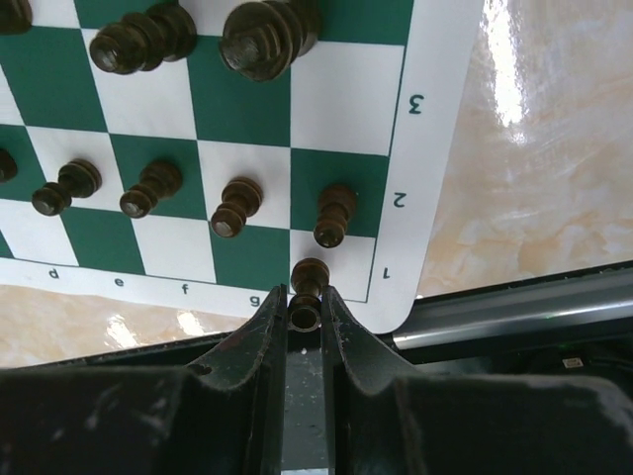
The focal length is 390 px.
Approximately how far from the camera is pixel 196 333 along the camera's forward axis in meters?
0.220

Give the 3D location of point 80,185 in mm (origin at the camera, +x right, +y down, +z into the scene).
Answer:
(-97, -23, 158)

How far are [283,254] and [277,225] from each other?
0.63 inches

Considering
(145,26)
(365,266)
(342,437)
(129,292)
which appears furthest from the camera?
(129,292)

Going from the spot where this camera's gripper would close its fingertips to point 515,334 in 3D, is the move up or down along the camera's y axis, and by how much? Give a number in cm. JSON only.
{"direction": "down", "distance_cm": 2.5}

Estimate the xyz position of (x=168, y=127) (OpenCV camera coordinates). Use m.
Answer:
(-0.057, -0.044, 0.150)

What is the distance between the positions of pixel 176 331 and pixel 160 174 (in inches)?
4.14

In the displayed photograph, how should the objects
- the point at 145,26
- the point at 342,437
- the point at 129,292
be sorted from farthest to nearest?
1. the point at 129,292
2. the point at 145,26
3. the point at 342,437

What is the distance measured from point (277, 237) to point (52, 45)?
109mm

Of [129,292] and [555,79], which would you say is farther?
[129,292]

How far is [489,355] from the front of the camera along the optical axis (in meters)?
0.186

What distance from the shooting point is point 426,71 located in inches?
4.95

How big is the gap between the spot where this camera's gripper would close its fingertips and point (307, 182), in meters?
0.044

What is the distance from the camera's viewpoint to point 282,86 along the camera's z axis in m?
0.135

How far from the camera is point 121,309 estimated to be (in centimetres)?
21.7

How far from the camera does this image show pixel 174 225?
0.176 meters

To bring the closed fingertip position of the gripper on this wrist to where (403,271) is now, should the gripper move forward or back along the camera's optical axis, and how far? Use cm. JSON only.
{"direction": "forward", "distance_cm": 2.4}

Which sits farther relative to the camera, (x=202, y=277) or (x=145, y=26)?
(x=202, y=277)

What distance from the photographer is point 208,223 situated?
0.568ft

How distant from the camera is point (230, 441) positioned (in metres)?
0.051

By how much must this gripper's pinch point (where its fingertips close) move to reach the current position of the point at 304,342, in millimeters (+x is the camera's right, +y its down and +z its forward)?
(-3, 36, 63)

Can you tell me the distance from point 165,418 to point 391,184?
0.429 feet

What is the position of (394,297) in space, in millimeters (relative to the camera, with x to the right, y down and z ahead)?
(37, 27, 182)

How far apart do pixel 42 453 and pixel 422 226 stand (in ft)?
0.479

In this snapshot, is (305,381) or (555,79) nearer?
(555,79)

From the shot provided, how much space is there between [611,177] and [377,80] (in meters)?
0.092

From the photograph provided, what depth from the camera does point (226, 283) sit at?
0.632 ft
